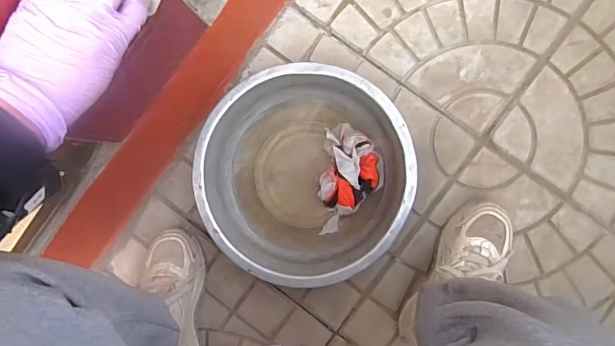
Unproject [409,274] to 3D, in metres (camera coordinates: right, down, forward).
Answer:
(0.171, 0.169, 0.765)

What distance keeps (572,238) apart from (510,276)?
0.378ft

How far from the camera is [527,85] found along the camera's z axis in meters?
0.752

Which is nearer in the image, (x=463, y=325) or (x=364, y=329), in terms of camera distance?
(x=463, y=325)

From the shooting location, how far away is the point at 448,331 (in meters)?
0.434

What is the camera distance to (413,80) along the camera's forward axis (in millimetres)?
766

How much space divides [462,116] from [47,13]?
2.015 feet

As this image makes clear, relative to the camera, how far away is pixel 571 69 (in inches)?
29.39

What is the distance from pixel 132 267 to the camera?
0.818 metres

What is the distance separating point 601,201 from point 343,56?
479mm

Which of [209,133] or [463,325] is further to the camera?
[209,133]

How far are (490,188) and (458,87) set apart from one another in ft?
0.574

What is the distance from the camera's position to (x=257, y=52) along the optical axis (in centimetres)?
78.9

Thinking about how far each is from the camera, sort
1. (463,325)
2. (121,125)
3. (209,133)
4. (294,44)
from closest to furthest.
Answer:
(463,325), (121,125), (209,133), (294,44)

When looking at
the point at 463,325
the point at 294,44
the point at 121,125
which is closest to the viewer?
the point at 463,325

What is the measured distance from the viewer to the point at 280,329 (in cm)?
78.6

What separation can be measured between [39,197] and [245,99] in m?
0.392

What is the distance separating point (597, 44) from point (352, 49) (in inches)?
15.41

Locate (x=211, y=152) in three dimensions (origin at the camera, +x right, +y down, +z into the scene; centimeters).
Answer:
(-14.8, -3.1, 70.9)

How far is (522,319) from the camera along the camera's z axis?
33.5 cm

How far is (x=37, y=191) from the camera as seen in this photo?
35.1 centimetres

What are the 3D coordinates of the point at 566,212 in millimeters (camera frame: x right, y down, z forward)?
(417, 63, 739)

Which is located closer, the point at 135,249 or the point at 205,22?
the point at 205,22
